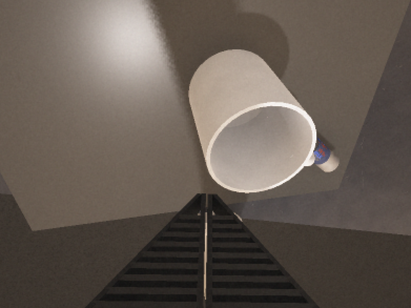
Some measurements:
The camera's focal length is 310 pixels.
Question: So how far away from us is the mug at [256, 134] in this picture?
1) 325 mm
2) 463 mm
3) 658 mm
4) 937 mm
Answer: 1

Question: the camera and the battery at [325, 157] less than 800 mm apart?
1) No
2) Yes
Answer: 2

Question: Which of these two is further from the camera: the point at [366, 187], the point at [38, 125]?
1) the point at [366, 187]
2) the point at [38, 125]
Answer: 1

Question: Measure how far the battery at [325, 157] and the mug at [256, 134] are from each other.
1) 106 mm
2) 50 mm
3) 24 mm
Answer: 1

Question: I'm wondering how far the point at [227, 74] is from the point at [38, 125].
1) 379 mm
2) 194 mm
3) 100 mm
Answer: 2

Question: If I'm looking through this camera, how far away is the point at [112, 262]?
1) 470 mm
2) 2038 mm
3) 226 mm
4) 979 mm
Answer: 2

Question: Give the depth of the point at [330, 92] relative to the camera.
1) 154 mm
2) 231 mm
3) 518 mm
4) 346 mm
Answer: 4

Question: Would you say the point at [227, 74] or the point at [310, 265] is farther from the camera?
1) the point at [227, 74]
2) the point at [310, 265]
Answer: 2

